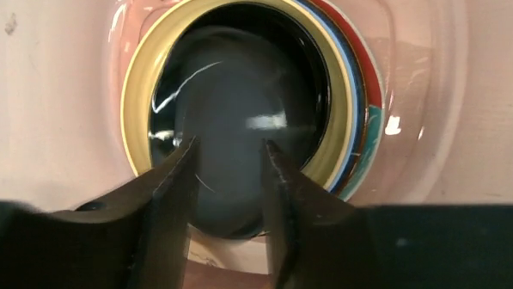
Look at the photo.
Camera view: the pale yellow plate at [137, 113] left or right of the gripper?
left
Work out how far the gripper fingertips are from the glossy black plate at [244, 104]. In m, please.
0.103
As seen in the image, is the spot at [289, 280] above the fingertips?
no
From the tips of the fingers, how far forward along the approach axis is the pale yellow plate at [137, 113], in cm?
10.6
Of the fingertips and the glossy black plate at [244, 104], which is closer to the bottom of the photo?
the fingertips
